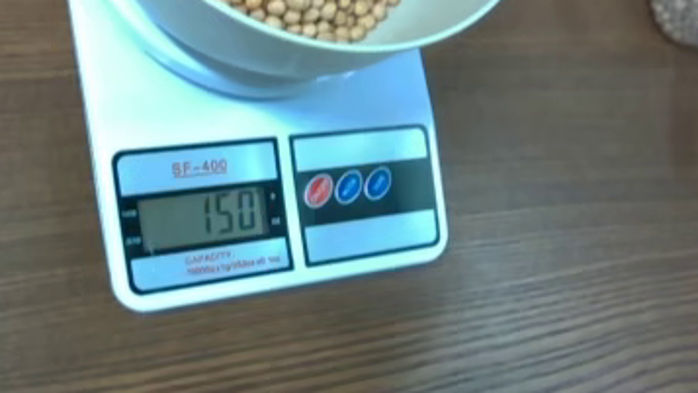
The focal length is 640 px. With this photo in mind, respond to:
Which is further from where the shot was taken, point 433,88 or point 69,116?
point 433,88

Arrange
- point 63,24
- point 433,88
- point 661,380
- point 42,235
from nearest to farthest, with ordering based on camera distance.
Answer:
point 42,235
point 63,24
point 433,88
point 661,380

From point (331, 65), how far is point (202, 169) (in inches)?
2.90

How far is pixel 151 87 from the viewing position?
0.243 m

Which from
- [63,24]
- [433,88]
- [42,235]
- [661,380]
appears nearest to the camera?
[42,235]

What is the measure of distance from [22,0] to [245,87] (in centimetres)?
10.0

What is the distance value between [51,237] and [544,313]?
0.784 ft

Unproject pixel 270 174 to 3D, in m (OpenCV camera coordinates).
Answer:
(-0.033, -0.009, 0.262)

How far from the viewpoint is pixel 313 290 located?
28.0cm

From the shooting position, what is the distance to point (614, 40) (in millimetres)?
393

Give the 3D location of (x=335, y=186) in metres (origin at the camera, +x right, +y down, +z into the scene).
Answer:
(-0.007, -0.004, 0.275)

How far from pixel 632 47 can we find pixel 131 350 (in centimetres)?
32.9

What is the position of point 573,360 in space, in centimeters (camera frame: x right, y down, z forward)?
(11.4, 8.4, 33.4)

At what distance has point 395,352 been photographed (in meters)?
0.291

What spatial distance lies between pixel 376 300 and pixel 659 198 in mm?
191

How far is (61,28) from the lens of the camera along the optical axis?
257mm

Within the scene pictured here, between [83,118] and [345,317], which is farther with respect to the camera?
[345,317]

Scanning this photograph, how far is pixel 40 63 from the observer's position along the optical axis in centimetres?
25.0

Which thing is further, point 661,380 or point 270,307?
point 661,380

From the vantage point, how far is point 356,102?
0.929 feet

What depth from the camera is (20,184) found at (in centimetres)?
23.6

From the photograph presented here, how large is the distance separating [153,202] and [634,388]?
0.269m

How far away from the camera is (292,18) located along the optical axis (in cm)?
23.9
